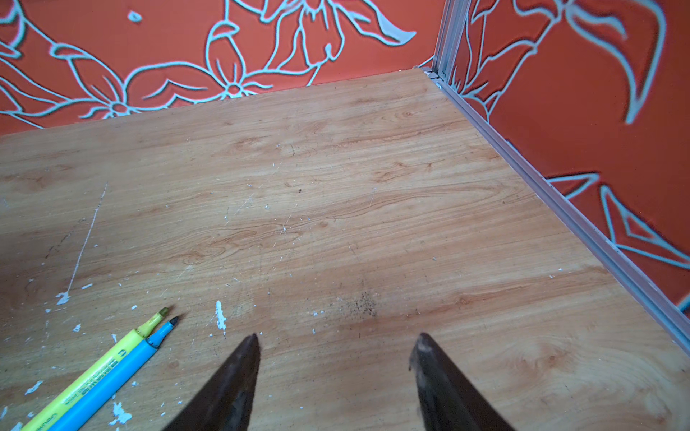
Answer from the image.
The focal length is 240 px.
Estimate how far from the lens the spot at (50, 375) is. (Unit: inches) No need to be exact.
8 inches
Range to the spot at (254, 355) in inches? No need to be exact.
3 inches
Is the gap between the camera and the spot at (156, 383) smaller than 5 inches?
No
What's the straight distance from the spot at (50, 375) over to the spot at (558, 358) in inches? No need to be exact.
17 inches
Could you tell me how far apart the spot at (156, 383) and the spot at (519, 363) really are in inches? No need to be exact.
12 inches
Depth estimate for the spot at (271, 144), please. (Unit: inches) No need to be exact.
15 inches
